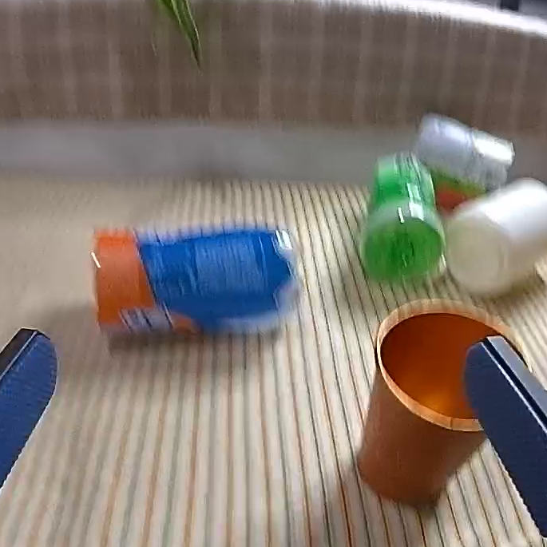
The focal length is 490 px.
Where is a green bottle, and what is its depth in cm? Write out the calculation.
Position in the image: (403, 238)
Edge pixels: (364, 222), (436, 212)
Apparent size = sqrt((436 - 364)**2 + (222 - 212)**2) = 73 px
True size ~ 5.7 cm
Distance = focal length * true size / apparent size = 490 * 5.7 / 73 = 38.3 cm
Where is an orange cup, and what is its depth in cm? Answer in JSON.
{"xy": [421, 430], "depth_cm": 17.6}
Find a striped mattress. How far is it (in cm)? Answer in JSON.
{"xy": [185, 519], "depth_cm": 20.2}
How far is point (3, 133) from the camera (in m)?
0.457
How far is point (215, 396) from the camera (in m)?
0.276
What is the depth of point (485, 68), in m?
0.476
